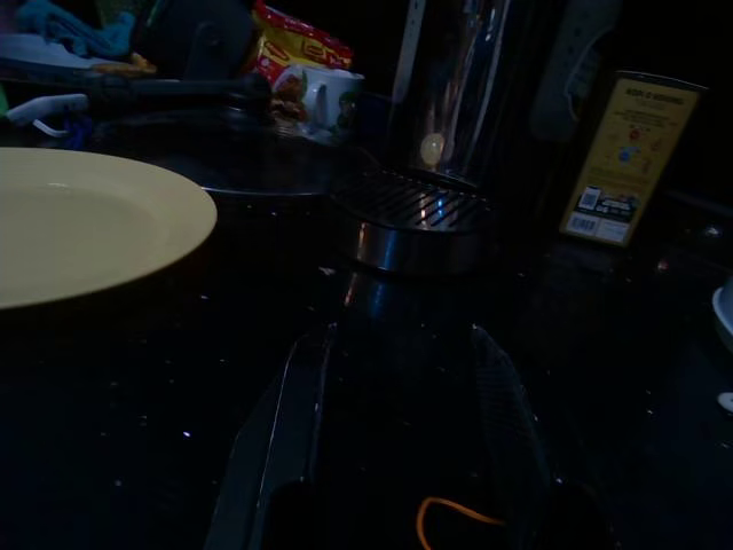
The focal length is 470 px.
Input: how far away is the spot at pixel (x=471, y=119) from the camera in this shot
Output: 0.357 m
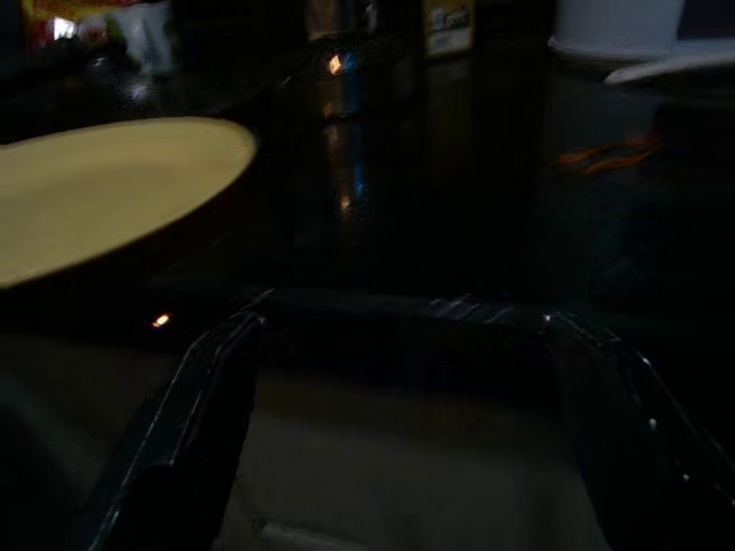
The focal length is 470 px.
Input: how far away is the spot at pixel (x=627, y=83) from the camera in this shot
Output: 0.379 m
